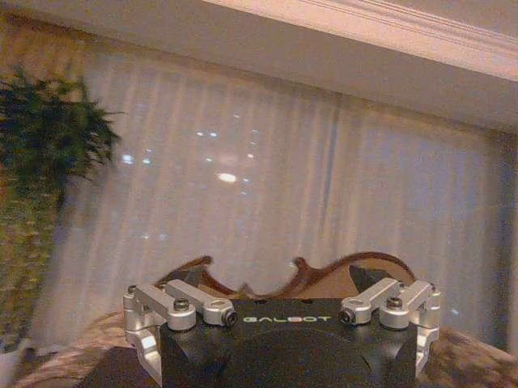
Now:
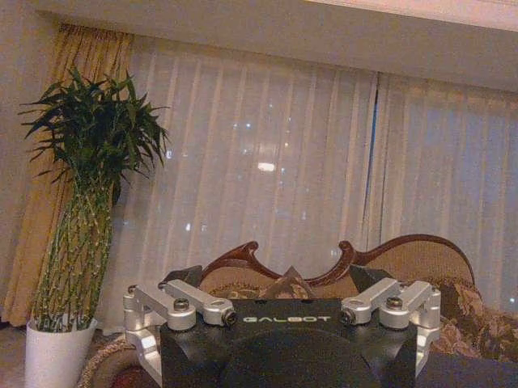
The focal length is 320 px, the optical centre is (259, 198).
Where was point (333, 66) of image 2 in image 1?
[296, 84]
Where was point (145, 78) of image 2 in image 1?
[100, 82]
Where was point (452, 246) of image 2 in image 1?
[402, 264]
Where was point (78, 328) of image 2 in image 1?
[5, 350]
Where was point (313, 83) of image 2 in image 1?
[276, 99]
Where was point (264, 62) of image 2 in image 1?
[227, 74]
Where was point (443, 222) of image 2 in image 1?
[393, 241]
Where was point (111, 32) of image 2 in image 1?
[66, 30]
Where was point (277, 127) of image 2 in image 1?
[238, 139]
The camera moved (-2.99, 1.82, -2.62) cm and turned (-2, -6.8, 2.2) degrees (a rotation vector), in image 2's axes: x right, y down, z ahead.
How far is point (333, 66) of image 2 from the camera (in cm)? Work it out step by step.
In image 1: (296, 84)
Lens distortion: small
Without the rotation = (296, 84) rotated by (2, 6.8, -2.2) degrees = (331, 67)
Disparity in x = 331 - 333 = -2 px, too small to triangulate
Depth by eye ≈ 268.5 cm
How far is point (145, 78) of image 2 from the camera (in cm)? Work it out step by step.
In image 1: (100, 82)
Lens distortion: small
Without the rotation = (100, 82) rotated by (2, 6.8, -2.2) degrees = (139, 81)
Disparity in x = 139 - 145 = -6 px, too small to triangulate
Depth by eye ≈ 263.1 cm
